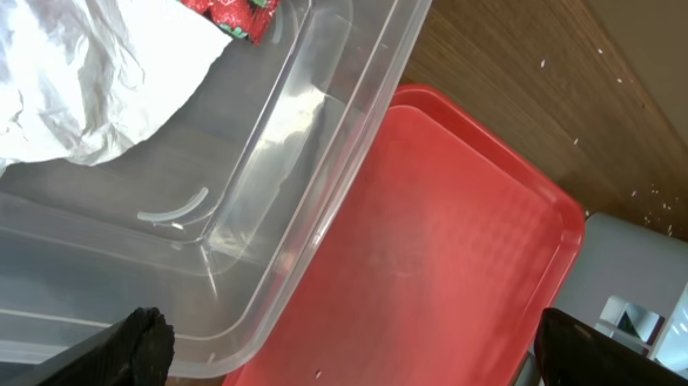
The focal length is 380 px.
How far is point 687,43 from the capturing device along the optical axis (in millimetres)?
313

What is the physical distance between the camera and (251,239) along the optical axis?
0.782ft

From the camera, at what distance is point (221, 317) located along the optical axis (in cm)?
24.3

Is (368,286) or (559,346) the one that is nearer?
(559,346)

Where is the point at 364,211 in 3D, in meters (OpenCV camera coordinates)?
(0.015, 0.013, 0.272)

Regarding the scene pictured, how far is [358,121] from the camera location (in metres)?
0.140

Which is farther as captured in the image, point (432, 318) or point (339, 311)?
point (432, 318)

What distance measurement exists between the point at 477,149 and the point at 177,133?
8.65 inches

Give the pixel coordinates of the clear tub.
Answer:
(271, 216)

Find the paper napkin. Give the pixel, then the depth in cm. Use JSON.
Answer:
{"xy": [72, 63], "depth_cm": 15.5}

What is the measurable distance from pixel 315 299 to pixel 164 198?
0.123m

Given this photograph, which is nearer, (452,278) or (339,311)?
(339,311)

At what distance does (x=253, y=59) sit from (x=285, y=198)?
3.31 inches

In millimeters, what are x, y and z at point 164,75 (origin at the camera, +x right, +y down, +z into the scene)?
(-88, -58, 188)

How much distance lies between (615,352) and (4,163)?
0.687ft

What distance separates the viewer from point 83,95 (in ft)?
0.533

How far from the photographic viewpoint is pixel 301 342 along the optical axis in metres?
0.277

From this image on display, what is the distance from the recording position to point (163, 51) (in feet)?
0.611

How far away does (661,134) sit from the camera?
1.412 feet
